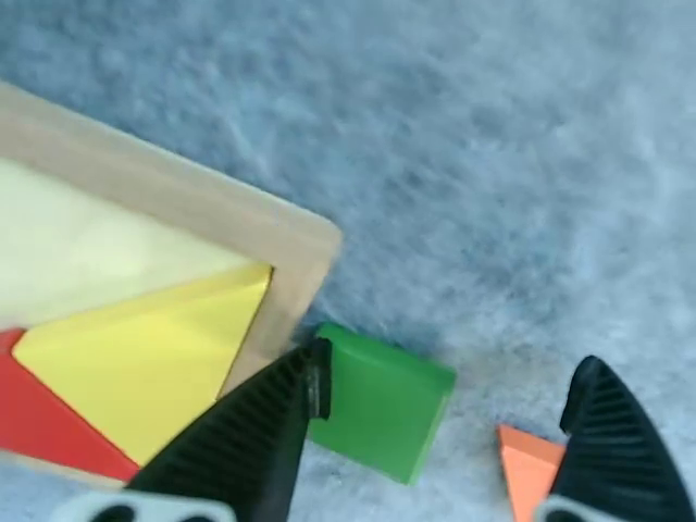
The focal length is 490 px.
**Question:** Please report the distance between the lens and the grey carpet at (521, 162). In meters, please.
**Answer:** I'd say 0.094 meters.

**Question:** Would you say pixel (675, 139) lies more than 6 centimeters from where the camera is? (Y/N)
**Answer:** Y

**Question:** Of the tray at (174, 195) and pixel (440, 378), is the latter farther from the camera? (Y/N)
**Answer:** Y

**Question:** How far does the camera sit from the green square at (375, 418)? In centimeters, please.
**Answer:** It's 12.3 centimeters away.

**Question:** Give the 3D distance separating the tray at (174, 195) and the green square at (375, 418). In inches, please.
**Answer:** The distance is about 2.8 inches.

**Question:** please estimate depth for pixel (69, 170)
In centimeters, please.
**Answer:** About 9.0 centimeters.

